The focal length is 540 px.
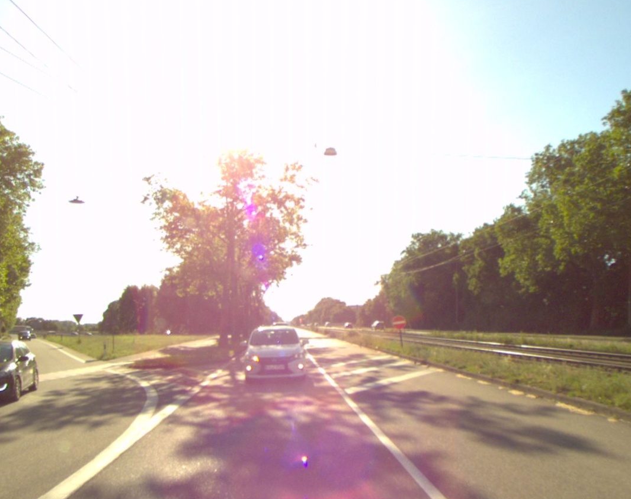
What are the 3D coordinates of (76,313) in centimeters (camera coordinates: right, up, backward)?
(-2438, -645, -5266)

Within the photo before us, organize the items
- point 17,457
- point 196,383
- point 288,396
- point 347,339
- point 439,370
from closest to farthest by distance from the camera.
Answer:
point 17,457
point 288,396
point 196,383
point 439,370
point 347,339

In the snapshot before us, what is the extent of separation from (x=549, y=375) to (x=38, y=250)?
67.8m

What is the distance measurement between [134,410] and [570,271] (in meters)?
49.9

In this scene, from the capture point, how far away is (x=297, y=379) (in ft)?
51.0

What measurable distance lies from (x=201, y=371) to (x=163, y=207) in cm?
1703

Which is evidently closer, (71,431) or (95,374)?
(71,431)

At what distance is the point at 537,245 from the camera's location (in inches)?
2145

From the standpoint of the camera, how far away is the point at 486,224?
81022mm

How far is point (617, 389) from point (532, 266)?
51.2 m

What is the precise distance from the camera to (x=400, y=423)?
28.1 feet

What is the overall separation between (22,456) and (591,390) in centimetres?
928

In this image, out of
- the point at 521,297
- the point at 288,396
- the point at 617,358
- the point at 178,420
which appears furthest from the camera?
the point at 521,297

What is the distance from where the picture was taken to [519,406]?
32.5 feet

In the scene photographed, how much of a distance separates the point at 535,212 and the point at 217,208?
33.4 meters

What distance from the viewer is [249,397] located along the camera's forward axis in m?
11.8

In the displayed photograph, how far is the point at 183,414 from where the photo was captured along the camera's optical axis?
387 inches

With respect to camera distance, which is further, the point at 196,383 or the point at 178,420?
the point at 196,383

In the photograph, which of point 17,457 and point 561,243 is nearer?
point 17,457

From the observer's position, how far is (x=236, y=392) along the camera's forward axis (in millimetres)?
12957

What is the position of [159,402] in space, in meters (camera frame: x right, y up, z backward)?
(-3.59, -3.47, -11.70)

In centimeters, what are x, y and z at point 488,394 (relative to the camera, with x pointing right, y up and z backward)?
(370, -316, -1159)

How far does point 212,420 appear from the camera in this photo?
9.20 metres
